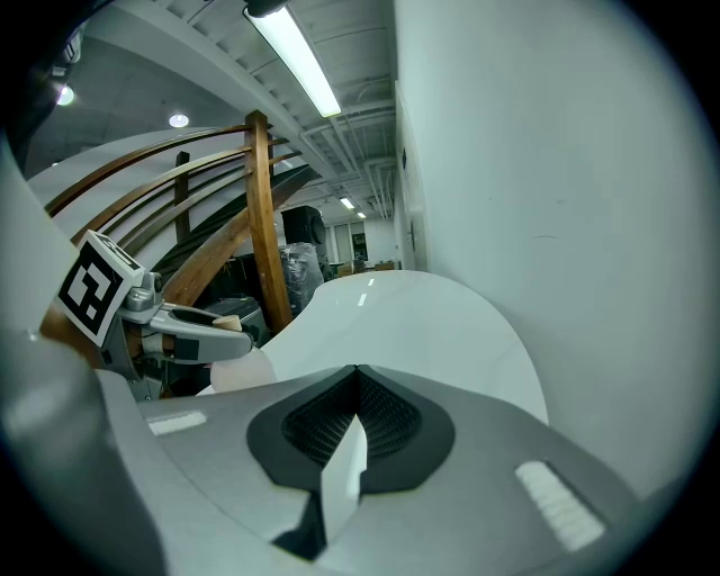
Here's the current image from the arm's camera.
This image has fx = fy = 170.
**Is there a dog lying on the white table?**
No

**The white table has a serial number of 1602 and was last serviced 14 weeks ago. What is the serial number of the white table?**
1602

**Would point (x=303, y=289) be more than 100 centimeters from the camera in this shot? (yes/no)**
yes

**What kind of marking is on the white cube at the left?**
A black and white square code pattern

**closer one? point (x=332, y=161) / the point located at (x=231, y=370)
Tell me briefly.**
Looks like the point located at (x=231, y=370).

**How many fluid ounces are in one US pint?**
16 fluid ounces

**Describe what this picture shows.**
A wide fisheye view from a gripper shows a glossy white table beside a white wall, with another gripper carrying a marker cube at the left and a wooden stair railing behind it.

